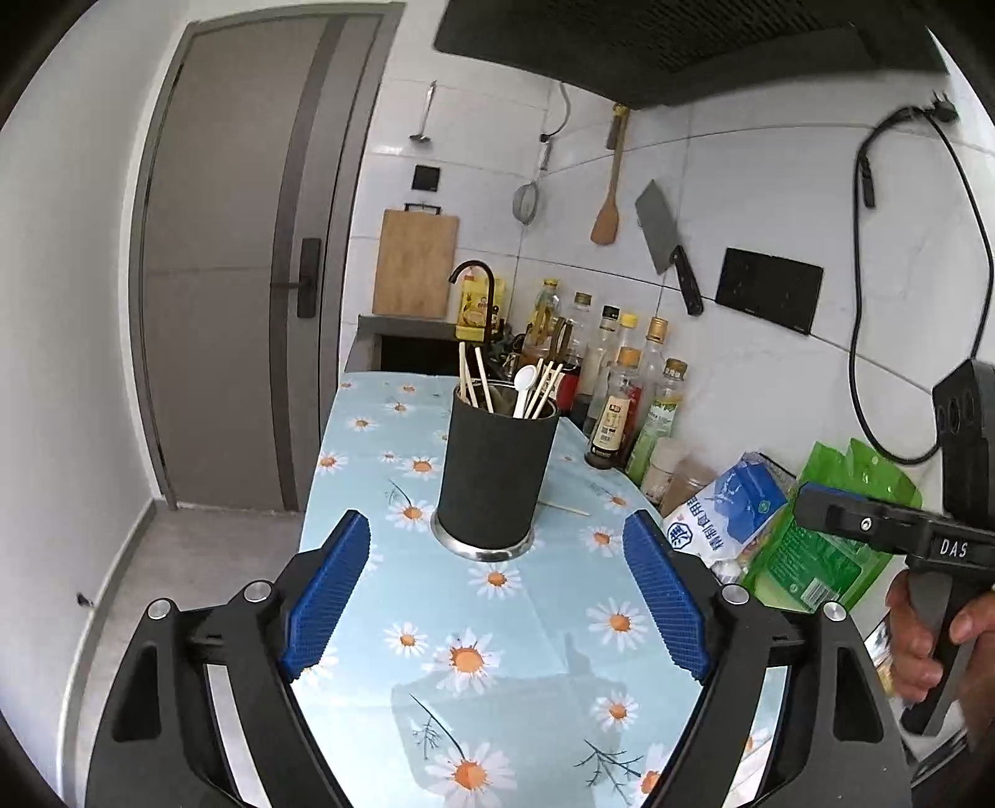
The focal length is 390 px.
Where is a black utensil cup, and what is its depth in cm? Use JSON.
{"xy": [495, 455], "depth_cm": 35.0}
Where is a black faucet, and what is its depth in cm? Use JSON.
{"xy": [474, 262], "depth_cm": 110.6}
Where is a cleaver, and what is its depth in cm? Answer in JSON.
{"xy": [658, 222], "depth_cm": 59.6}
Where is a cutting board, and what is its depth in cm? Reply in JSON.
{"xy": [416, 259], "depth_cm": 120.9}
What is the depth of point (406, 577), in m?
0.35
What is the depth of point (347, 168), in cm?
102.2
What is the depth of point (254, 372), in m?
1.23
